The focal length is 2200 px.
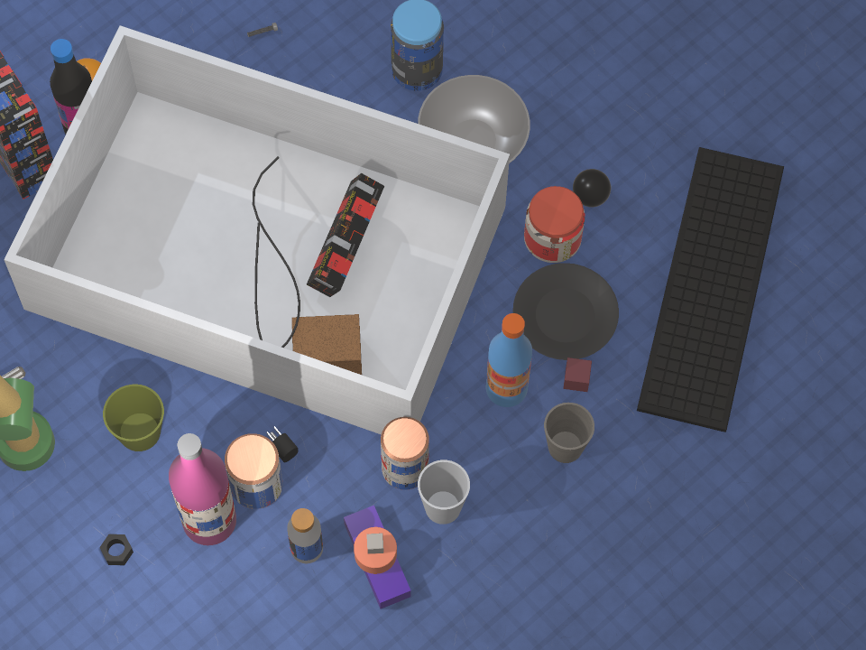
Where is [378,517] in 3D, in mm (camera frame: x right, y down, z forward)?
(-75, 266, 3042)

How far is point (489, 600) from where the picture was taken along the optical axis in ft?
9.93

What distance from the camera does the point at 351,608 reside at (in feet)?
9.91

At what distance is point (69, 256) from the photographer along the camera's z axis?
3226 mm

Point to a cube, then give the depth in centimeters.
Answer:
[577, 375], 312.4 centimeters

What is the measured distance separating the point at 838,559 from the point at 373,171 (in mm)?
885

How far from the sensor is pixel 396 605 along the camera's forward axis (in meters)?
3.02

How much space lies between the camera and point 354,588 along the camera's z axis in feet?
9.95

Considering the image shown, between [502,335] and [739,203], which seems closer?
[502,335]

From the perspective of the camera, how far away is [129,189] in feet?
10.73

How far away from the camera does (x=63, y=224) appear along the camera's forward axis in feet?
10.50

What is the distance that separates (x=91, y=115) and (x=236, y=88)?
214 mm

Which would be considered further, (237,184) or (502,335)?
(237,184)

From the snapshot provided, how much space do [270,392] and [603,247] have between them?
1.763 feet

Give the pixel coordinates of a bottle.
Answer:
(509, 363)

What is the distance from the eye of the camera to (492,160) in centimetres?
311.9

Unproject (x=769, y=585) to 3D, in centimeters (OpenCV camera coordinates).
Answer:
(46.6, 36.0, 303.9)

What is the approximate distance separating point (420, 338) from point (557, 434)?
0.24 metres
